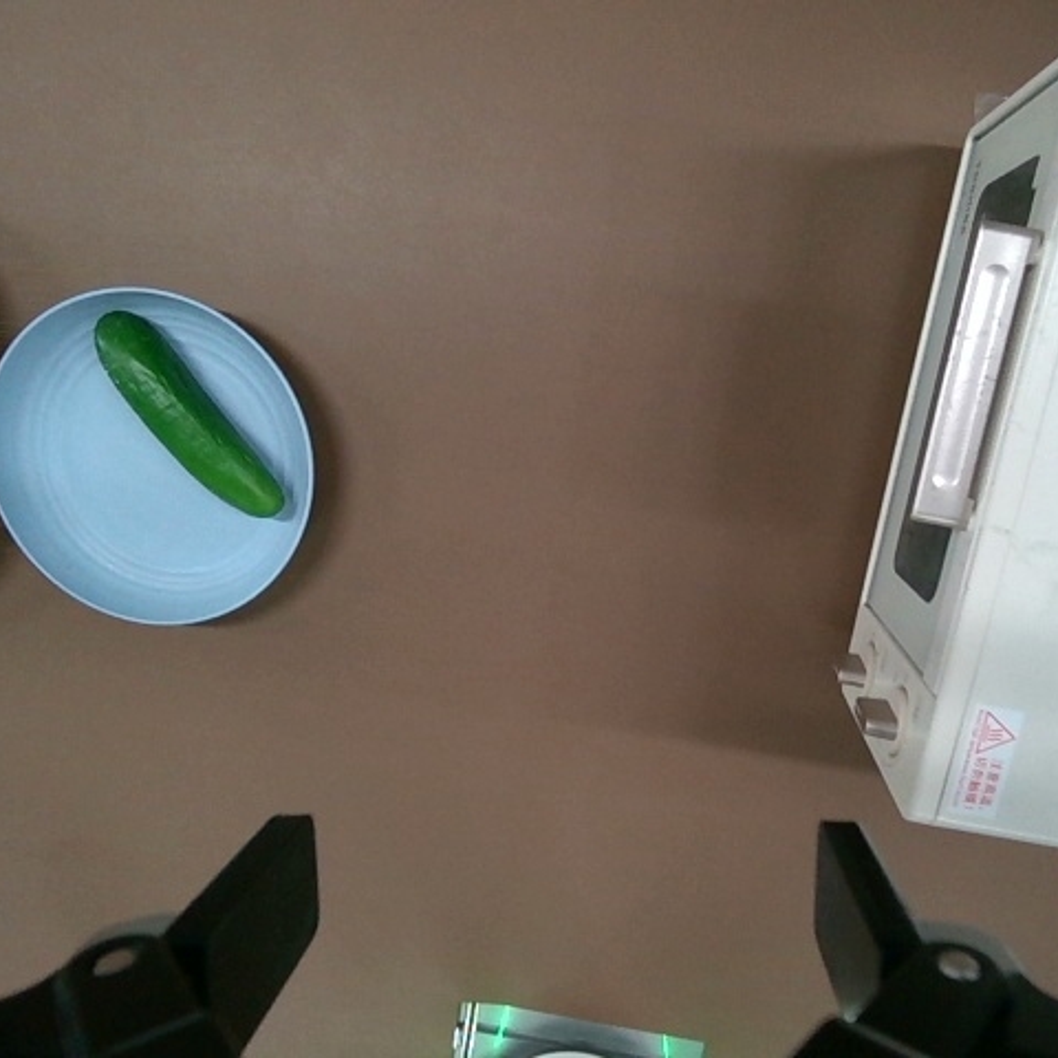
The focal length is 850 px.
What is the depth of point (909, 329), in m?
0.554
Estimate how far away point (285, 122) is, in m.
0.543
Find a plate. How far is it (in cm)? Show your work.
Pixel: (100, 505)
Edge pixels: (147, 289), (147, 622)
Span in the image = 622 - 289 = 333 px
True span ~ 22.6 cm
Depth = focal length * true span / span in the image = 850 * 22.6 / 333 = 57.7 cm
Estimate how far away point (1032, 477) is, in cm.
36.3
